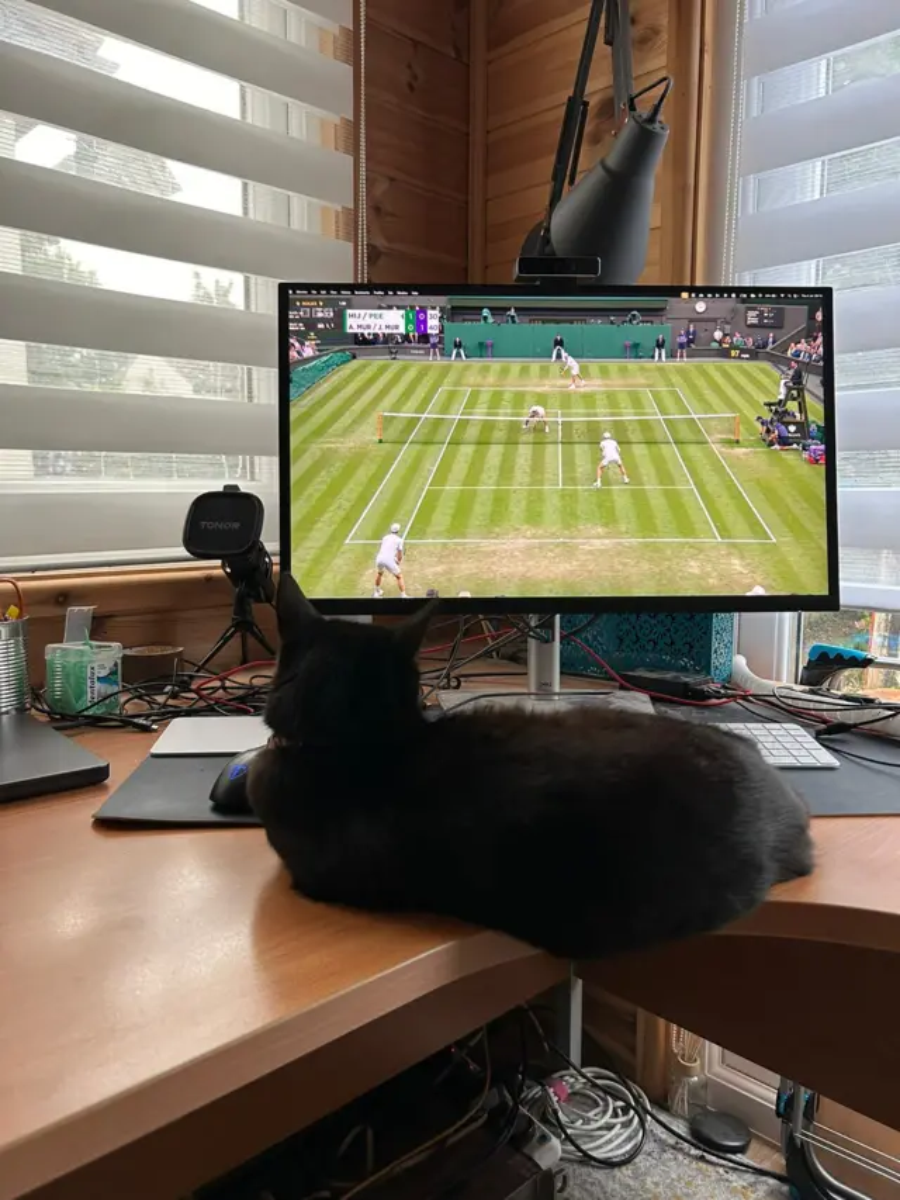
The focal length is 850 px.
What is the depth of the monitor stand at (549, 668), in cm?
111.7
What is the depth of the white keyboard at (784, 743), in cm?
92.9
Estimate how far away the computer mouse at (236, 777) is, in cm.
76.3
